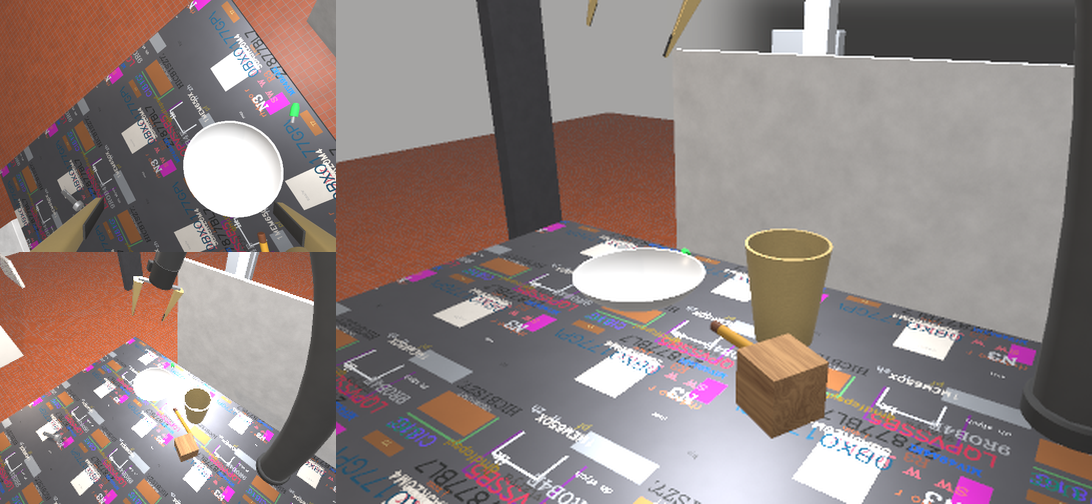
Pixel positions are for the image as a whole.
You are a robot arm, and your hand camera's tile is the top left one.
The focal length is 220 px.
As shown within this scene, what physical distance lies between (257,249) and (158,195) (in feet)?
0.653

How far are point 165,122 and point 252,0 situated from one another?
92.2 cm

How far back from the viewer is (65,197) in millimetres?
541

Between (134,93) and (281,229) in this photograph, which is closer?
(281,229)

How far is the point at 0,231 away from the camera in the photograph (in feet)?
4.741

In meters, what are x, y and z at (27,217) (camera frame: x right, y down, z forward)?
(-0.386, 0.250, 0.597)

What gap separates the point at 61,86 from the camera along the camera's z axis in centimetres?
149.9

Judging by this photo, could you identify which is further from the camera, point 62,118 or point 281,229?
point 62,118

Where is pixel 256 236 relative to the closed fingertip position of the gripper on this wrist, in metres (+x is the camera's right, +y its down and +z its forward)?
(0.141, 0.148, 0.261)

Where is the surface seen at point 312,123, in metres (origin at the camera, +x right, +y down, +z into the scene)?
(0.225, -0.004, 0.338)

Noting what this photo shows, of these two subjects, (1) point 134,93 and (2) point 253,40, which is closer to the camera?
(2) point 253,40

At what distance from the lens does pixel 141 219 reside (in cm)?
45.9

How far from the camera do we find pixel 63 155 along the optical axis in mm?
540

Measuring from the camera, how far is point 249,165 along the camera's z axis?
1.217 ft

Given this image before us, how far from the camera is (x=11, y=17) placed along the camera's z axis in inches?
66.10

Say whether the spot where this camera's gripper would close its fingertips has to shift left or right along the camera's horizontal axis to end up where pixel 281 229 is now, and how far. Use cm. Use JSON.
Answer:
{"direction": "right", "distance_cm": 17.7}

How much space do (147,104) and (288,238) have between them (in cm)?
34.3

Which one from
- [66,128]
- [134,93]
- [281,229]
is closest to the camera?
[281,229]

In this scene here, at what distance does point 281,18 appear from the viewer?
978 mm

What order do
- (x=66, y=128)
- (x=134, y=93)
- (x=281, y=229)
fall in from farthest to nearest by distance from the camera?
1. (x=66, y=128)
2. (x=134, y=93)
3. (x=281, y=229)

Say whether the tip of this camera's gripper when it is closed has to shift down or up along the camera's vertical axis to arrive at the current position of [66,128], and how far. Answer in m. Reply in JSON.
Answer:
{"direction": "up", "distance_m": 0.035}

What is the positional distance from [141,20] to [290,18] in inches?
29.93

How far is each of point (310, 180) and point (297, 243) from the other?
0.105 metres

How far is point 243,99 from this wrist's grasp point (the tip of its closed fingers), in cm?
30.3

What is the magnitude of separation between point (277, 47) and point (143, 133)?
33.47 inches

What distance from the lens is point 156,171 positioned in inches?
17.45

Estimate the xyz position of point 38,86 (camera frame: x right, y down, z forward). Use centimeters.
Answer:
(-94.4, -28.5, 158.4)
